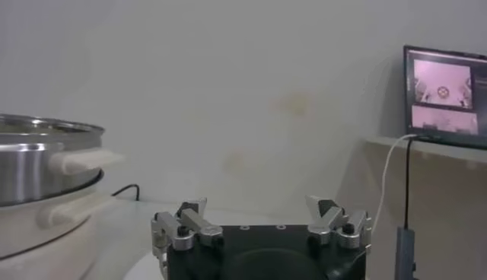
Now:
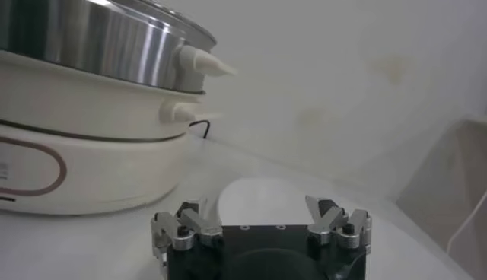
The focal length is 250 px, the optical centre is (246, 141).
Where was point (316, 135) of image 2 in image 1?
[242, 176]
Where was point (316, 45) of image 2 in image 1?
[224, 96]
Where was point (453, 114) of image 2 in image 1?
[353, 136]
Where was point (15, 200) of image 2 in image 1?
out of view
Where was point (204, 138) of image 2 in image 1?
[136, 199]
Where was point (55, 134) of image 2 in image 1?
out of view
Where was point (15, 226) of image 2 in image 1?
out of view
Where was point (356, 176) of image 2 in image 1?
[286, 206]
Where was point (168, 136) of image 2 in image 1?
[55, 237]
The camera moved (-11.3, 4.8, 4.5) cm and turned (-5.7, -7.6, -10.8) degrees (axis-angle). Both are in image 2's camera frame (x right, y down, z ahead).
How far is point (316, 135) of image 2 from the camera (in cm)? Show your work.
Same point in image 1: (242, 176)
Lens distortion: small
Corrected for the turn = (242, 176) rotated by (5.7, 7.6, 10.8) degrees = (271, 153)
Disparity in x = 271 - 316 = -45 px
Pixels from centre = 271 - 246 = 25 px
Depth = (focal length * move right - pixels from centre * move ahead) / disparity = (250 * (-11.3) - 25 * 4.5) / (-45) = (-2825 - 112.5) / (-45) = -2937.5 / (-45) = 65.3 cm
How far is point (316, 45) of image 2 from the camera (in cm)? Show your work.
Same point in image 1: (224, 96)
Lens distortion: small
Corrected for the turn = (224, 96) rotated by (5.7, 7.6, 10.8) degrees = (268, 70)
Disparity in x = 268 - 316 = -48 px
Pixels from centre = 268 - 246 = 22 px
Depth = (focal length * move right - pixels from centre * move ahead) / disparity = (250 * (-11.3) - 22 * 4.5) / (-48) = (-2825 - 99) / (-48) = -2924 / (-48) = 60.9 cm
